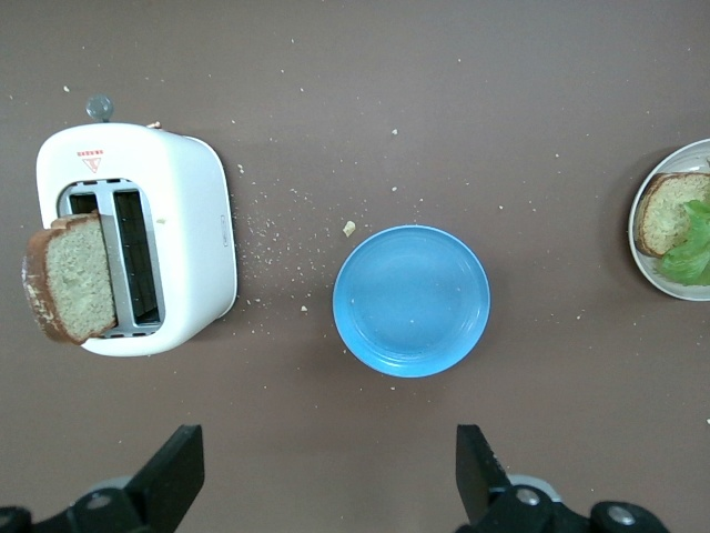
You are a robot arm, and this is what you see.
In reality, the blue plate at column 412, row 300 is 0.198 meters wide.
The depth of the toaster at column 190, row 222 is 0.413 meters.
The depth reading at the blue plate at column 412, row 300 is 0.559 meters.
